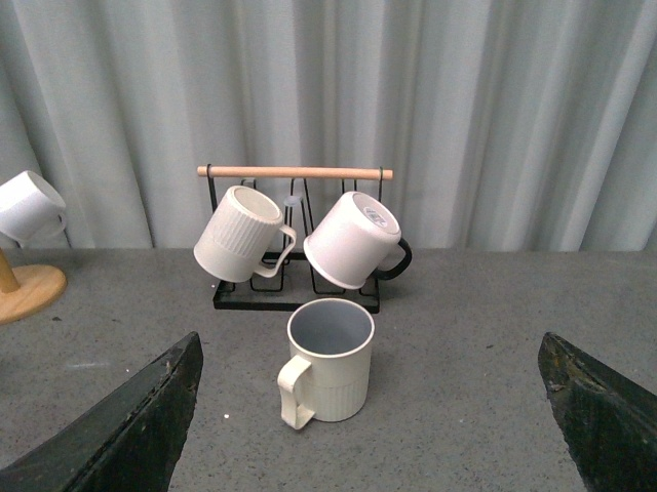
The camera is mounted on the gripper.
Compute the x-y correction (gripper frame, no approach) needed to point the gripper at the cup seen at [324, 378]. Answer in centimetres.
You'd move 1.3 cm left and 21.5 cm down.
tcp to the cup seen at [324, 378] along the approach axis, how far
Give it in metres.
0.185 m or so.
